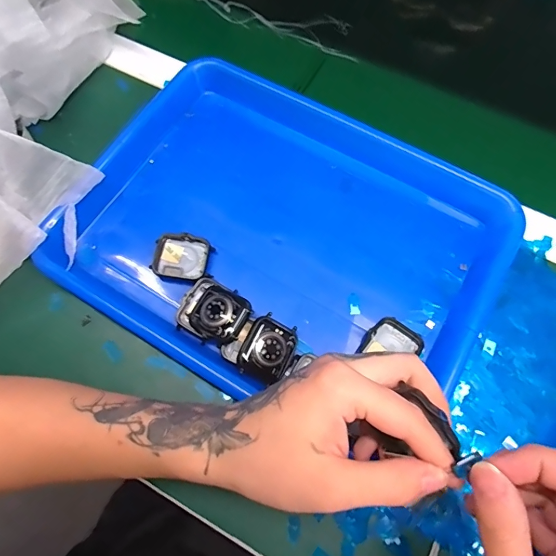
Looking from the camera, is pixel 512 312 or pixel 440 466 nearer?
pixel 440 466

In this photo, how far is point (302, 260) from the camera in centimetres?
33.4

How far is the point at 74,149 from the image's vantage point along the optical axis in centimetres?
39.9

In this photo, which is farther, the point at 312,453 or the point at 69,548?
the point at 69,548

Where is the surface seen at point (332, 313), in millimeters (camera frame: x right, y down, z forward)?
(44, 28, 317)

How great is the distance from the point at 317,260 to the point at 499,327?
0.152 metres

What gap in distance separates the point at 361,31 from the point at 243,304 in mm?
778

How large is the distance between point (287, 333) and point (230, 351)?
0.146 ft

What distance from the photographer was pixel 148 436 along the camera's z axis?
0.713 feet

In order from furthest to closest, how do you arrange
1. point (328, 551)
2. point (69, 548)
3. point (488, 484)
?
1. point (69, 548)
2. point (328, 551)
3. point (488, 484)

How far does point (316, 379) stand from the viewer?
0.201m

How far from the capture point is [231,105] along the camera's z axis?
389mm

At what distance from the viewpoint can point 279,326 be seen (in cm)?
30.0

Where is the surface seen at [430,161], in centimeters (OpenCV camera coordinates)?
(12.8, -9.8, 33.5)

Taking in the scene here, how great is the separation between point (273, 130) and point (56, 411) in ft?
0.959

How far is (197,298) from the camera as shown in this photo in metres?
0.313

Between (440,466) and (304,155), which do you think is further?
(304,155)

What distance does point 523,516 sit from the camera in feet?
0.581

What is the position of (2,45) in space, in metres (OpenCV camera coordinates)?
(-0.195, -0.164, 0.281)

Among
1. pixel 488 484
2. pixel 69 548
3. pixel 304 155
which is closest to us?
pixel 488 484

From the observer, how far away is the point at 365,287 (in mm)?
327

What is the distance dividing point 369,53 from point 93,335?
817 millimetres

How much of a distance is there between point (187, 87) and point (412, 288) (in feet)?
0.910
